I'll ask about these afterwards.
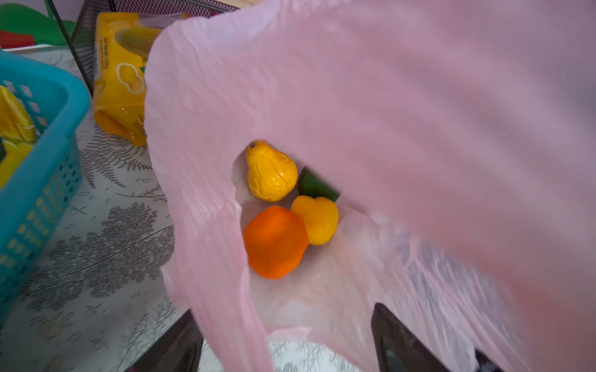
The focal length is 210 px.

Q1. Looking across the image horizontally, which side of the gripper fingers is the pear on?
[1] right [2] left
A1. [2] left

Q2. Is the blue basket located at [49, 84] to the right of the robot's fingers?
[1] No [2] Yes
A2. [1] No

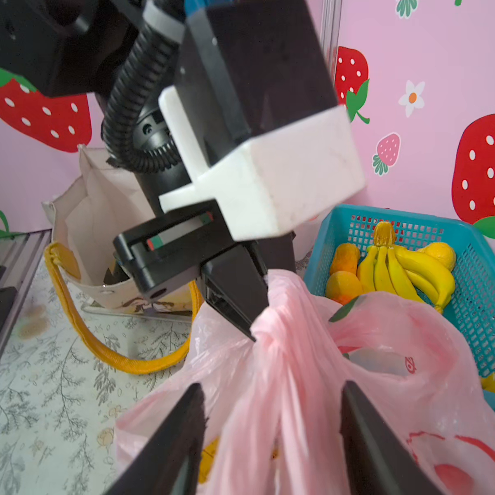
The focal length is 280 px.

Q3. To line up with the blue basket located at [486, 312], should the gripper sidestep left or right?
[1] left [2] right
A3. [2] right

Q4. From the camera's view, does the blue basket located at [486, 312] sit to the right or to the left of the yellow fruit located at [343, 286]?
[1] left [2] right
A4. [2] right

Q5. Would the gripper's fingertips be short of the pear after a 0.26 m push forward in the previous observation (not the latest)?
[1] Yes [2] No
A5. [2] No

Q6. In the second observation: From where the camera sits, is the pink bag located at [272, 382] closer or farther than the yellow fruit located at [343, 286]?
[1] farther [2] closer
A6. [2] closer

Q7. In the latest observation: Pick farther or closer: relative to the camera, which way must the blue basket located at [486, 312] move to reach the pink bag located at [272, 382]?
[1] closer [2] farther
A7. [1] closer

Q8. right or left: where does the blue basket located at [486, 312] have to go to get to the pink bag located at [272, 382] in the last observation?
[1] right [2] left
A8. [2] left

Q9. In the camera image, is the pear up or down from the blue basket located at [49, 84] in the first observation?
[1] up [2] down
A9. [2] down

